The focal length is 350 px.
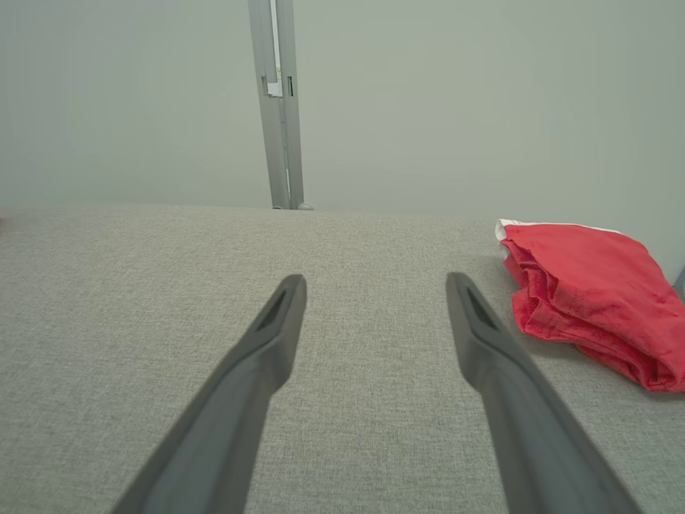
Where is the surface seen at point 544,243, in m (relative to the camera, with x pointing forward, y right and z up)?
(0.287, 0.170, 0.012)

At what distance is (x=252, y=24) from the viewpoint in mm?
593

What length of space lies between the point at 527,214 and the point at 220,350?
2.357 ft

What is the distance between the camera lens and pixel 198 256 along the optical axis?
1.144 ft

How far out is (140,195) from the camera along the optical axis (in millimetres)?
775

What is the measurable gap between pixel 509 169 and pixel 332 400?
2.140 feet

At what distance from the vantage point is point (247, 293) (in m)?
0.297

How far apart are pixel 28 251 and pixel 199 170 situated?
42.3 centimetres

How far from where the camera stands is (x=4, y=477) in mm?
180

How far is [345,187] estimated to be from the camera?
2.440 feet

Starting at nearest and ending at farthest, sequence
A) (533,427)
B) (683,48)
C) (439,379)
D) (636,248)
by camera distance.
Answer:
(533,427) < (439,379) < (636,248) < (683,48)

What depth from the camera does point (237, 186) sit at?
752 millimetres

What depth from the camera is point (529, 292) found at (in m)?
0.251

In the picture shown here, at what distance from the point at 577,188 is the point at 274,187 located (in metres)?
0.644

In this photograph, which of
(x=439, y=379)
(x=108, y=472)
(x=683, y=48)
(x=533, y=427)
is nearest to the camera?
(x=533, y=427)

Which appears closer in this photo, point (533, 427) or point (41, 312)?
point (533, 427)

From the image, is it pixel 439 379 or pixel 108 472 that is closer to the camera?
pixel 108 472

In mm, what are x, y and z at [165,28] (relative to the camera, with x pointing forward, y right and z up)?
(605, -305, 392)

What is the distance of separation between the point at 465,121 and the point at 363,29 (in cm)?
24.6

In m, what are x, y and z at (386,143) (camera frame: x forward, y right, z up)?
(0.690, 0.087, 0.224)

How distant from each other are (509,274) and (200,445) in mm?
334

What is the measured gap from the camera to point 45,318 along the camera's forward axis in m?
0.273

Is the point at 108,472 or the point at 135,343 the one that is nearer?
the point at 108,472
